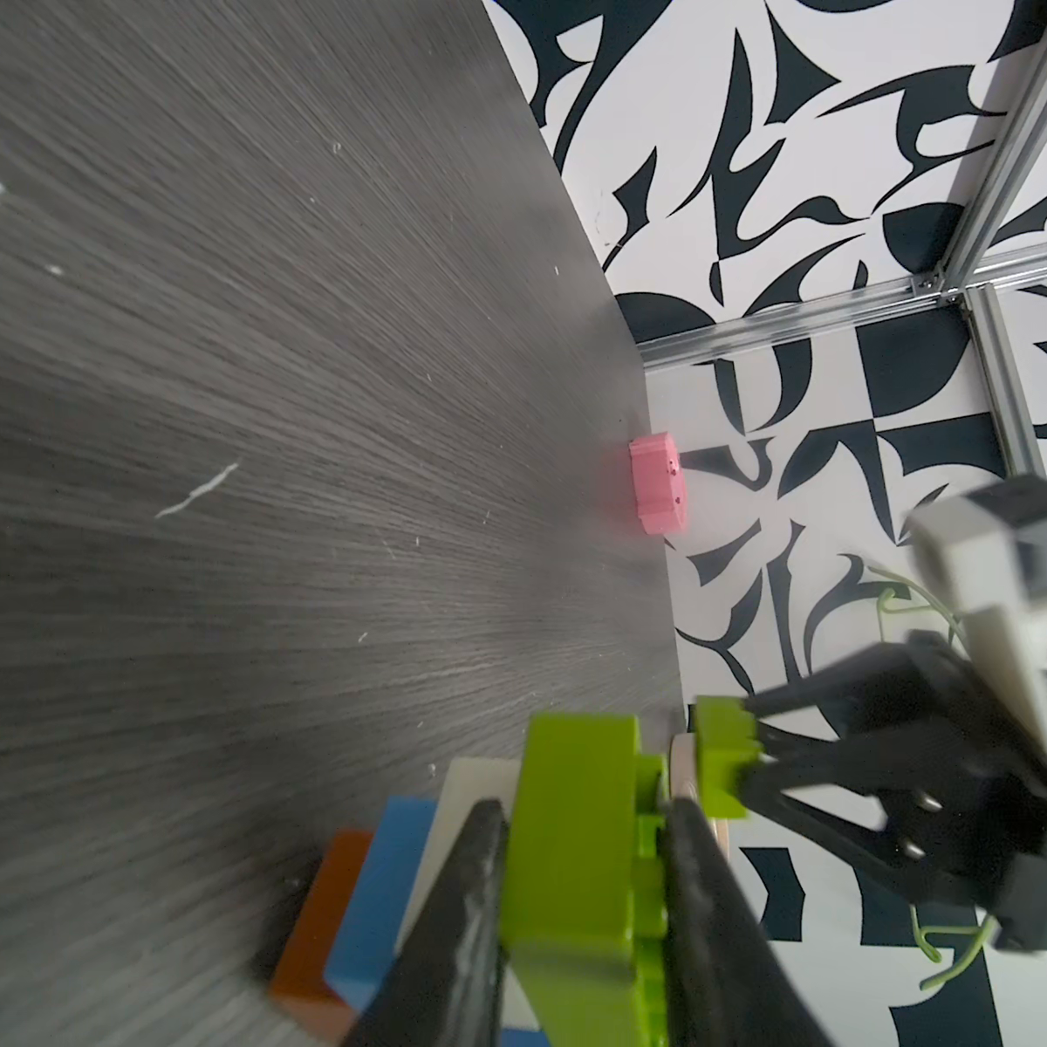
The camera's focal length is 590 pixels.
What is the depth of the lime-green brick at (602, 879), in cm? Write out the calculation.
True size ≈ 2.1 cm
Edges: (504, 881), (662, 879)
Size in the image = √((662 - 504)² + (881 - 879)²) = 158 px
Depth = focal length · true size / size in the image = 590 · 2.1 / 158 = 7.8 cm
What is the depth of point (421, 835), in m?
0.120
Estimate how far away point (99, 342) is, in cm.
10.9
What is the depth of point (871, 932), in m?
0.672
